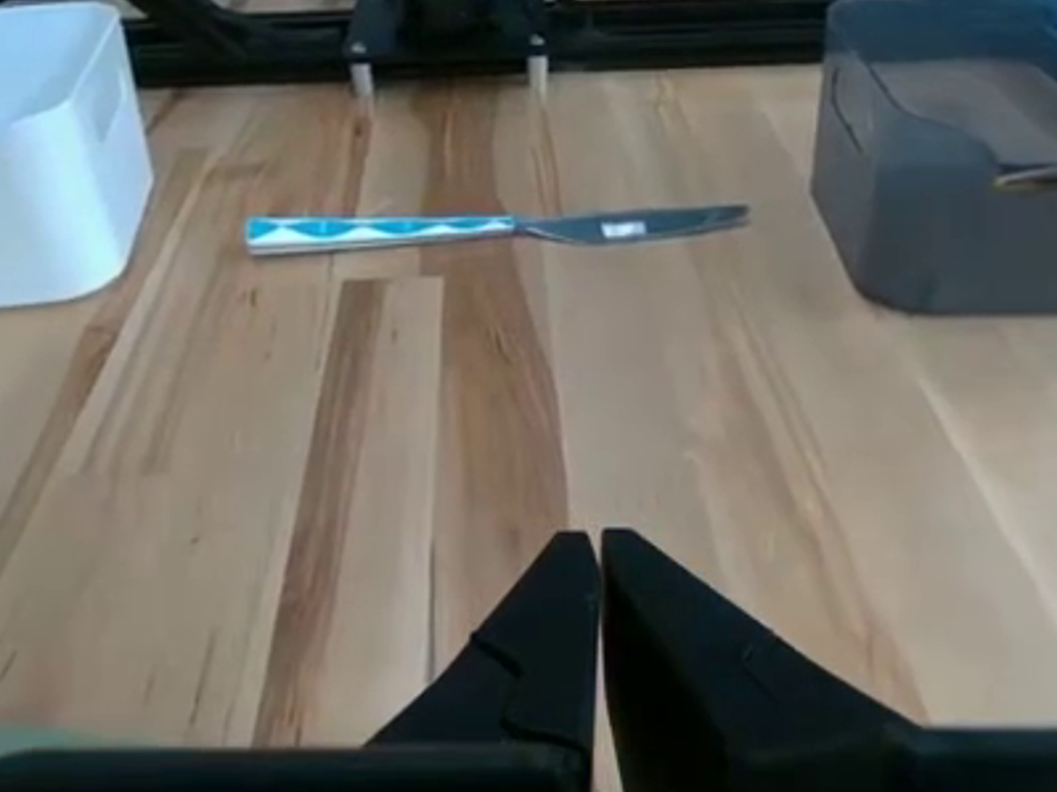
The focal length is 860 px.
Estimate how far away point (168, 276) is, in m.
0.379
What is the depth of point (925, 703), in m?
0.225
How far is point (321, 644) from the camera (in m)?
0.243
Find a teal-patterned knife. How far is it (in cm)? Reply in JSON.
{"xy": [276, 234], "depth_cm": 39.3}
